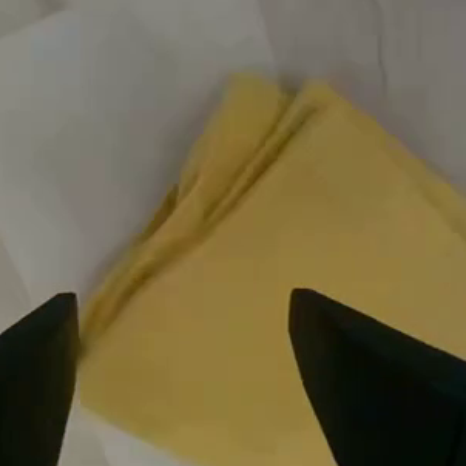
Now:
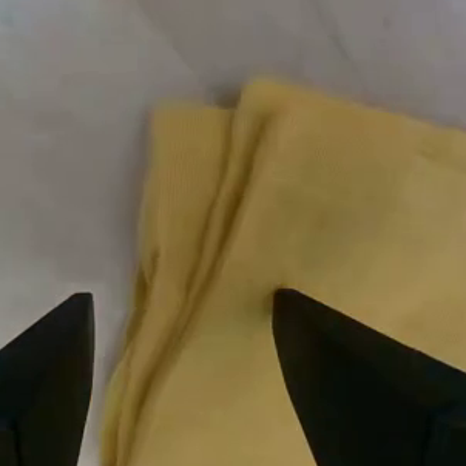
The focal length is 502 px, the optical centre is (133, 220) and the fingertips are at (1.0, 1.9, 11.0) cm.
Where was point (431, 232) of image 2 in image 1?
[391, 247]
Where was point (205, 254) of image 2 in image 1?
[232, 191]
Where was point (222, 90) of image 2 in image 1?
[289, 79]
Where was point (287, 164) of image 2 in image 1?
[312, 151]
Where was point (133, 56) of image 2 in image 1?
[237, 29]
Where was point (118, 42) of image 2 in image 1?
[231, 14]
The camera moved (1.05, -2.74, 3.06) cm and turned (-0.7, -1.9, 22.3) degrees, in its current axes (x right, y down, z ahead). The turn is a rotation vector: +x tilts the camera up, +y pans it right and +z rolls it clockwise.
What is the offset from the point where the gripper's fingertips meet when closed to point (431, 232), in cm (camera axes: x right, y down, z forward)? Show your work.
Same point in image 1: (391, 247)
Lens distortion: small
With the camera's turn undone = (391, 247) rotated by (0.7, 1.9, -22.3) degrees = (402, 136)
Shift in y = 136 - 232 = -96 px
Pixels from centre = 136 - 220 = -84 px
Depth = (focal length * move down - pixels from centre * move ahead) / shift = (502 * (-2.74) - (-84) * 3.06) / (-96) = (-1375.48 - (-257.04)) / (-96) = -1118.44 / (-96) = 11.7 cm
Right of the camera = (x - centre x) * depth / focal length = (431 - 133) * 11.7 / 502 = 6.9 cm
Down from the camera = (y - centre y) * depth / focal length = (232 - 220) * 11.7 / 502 = 0.3 cm
Offset = (right, down, depth) - fingertips = (6.9, 0.3, 11.7) - (1.0, 1.9, 11.0) = (5.9, -1.6, 0.7) cm
If I closed now, would that point be between the fingertips? no
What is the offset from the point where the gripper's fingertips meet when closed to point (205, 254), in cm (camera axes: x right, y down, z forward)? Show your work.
Same point in image 1: (232, 191)
Lens distortion: small
With the camera's turn undone = (232, 191) rotated by (0.7, 1.9, -22.3) degrees = (229, 146)
Shift in y = 146 - 254 = -108 px
Pixels from centre = 146 - 220 = -74 px
Depth = (focal length * move down - pixels from centre * move ahead) / shift = (502 * (-2.74) - (-74) * 3.06) / (-108) = (-1375.48 - (-226.44)) / (-108) = -1149.04 / (-108) = 10.6 cm
Right of the camera = (x - centre x) * depth / focal length = (205 - 133) * 10.6 / 502 = 1.5 cm
Down from the camera = (y - centre y) * depth / focal length = (254 - 220) * 10.6 / 502 = 0.7 cm
Offset = (right, down, depth) - fingertips = (1.5, 0.7, 10.6) - (1.0, 1.9, 11.0) = (0.5, -1.2, -0.4) cm
If I closed now, would that point be between the fingertips? maybe
